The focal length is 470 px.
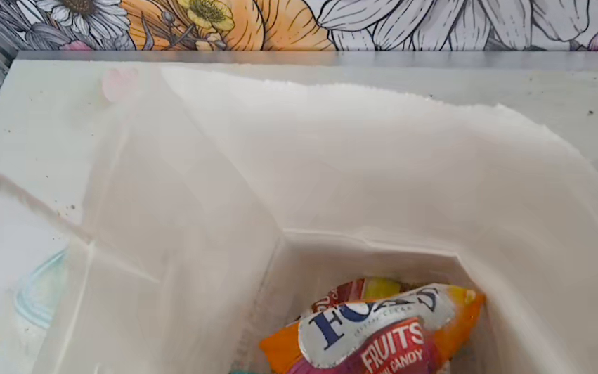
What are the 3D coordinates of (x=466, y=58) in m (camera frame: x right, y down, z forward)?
(0.164, -0.114, 0.478)

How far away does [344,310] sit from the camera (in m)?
0.251

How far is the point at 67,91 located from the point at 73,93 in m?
0.011

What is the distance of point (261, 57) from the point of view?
0.562m

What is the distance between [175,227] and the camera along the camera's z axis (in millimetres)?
194

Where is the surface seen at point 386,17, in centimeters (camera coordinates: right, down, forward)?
(8.7, -15.2, 48.6)

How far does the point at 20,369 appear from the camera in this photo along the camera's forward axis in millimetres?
457

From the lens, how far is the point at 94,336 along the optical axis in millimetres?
160

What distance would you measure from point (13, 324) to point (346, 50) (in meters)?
0.445

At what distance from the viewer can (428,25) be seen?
1.574 ft

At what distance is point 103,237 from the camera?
0.162 meters

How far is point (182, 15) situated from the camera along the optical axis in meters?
0.562

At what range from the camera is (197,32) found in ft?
1.905

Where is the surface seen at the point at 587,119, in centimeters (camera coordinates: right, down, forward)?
(24.6, -5.1, 40.9)
